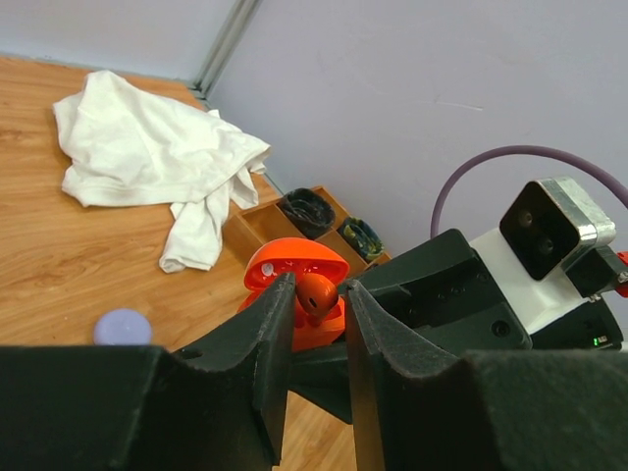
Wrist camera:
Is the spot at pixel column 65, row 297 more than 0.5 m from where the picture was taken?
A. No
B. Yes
A.

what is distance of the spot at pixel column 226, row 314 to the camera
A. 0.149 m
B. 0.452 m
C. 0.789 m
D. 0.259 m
B.

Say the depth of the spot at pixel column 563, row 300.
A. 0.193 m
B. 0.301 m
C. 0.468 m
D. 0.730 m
A.

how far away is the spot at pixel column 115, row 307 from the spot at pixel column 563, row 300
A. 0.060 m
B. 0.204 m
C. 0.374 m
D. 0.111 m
C.

